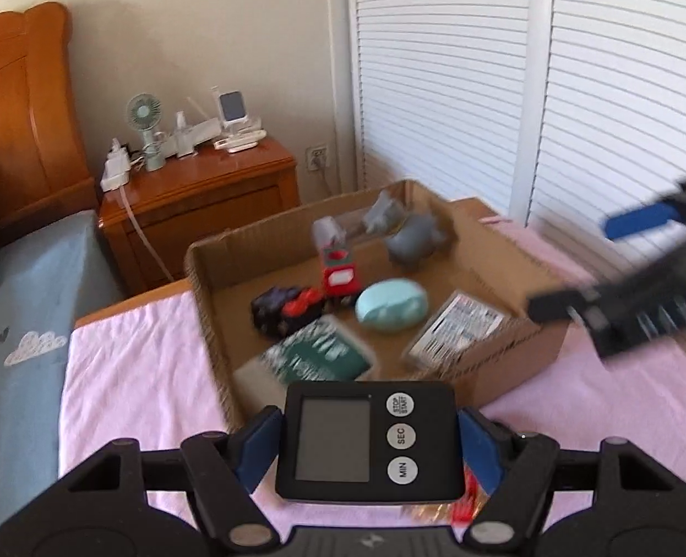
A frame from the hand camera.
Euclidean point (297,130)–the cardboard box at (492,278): 1084mm.
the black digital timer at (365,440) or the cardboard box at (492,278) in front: The black digital timer.
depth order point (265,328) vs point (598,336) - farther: Point (265,328).
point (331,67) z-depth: 1206mm.
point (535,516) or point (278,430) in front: Point (535,516).
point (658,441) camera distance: 227mm.
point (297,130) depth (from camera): 1277mm.
